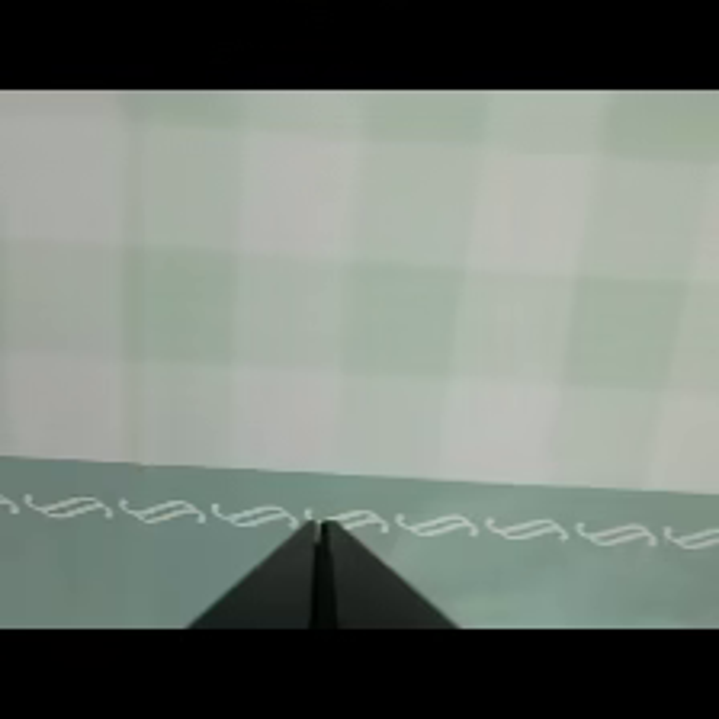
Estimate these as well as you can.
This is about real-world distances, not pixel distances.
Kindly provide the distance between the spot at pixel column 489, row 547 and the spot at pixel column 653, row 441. 79 millimetres
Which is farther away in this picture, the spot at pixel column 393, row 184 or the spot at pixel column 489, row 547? the spot at pixel column 489, row 547
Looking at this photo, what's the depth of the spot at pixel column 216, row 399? 285 millimetres
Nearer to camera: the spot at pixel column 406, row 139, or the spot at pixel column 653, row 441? the spot at pixel column 406, row 139
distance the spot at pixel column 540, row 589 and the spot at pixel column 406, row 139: 191 millimetres
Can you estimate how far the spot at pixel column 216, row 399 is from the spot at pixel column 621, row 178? 170 millimetres
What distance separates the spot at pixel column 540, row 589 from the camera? 313 millimetres
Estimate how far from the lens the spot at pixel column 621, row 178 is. 267 millimetres
